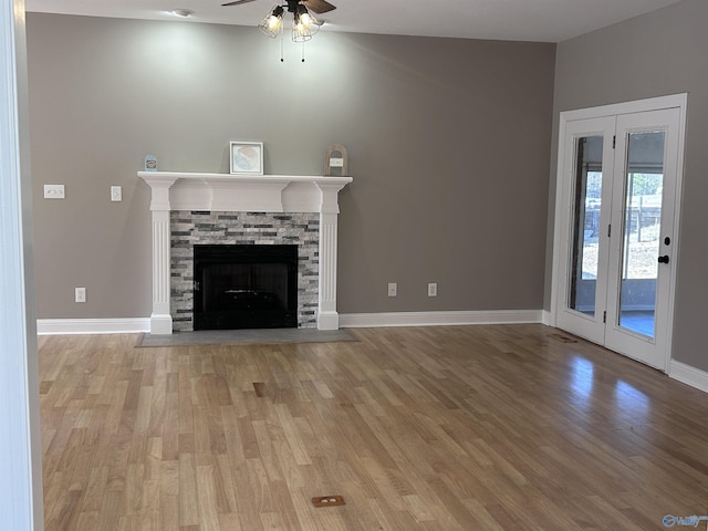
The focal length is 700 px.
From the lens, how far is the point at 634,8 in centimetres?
525

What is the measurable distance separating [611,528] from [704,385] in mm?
2359

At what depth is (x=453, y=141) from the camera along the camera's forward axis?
21.6ft

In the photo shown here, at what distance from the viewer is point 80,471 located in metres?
3.27

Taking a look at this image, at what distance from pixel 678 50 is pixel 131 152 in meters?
4.39

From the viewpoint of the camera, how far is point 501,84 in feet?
21.8

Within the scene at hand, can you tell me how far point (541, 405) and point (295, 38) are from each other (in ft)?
12.1

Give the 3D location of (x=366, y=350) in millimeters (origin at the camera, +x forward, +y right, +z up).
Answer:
(5766, 104, -695)

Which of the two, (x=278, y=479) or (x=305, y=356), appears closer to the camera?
(x=278, y=479)

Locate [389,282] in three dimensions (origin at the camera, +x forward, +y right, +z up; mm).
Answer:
(6652, 341, -162)

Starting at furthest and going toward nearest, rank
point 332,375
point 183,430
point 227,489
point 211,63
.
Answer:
point 211,63, point 332,375, point 183,430, point 227,489

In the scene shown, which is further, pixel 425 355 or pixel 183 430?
pixel 425 355

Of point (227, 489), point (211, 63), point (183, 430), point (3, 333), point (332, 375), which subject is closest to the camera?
point (3, 333)

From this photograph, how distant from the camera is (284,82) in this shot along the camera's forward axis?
624 cm

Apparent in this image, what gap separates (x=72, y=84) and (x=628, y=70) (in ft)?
14.9

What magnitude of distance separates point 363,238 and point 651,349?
2639mm

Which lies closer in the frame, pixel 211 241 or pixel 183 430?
pixel 183 430

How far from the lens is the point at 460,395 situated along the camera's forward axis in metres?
4.59

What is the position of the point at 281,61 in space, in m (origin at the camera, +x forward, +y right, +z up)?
(6.13, -0.63, 1.78)

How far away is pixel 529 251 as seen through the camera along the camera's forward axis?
6891mm

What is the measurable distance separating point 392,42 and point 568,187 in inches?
82.9

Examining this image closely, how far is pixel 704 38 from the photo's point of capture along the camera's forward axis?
4.80 metres

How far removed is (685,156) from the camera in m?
4.96
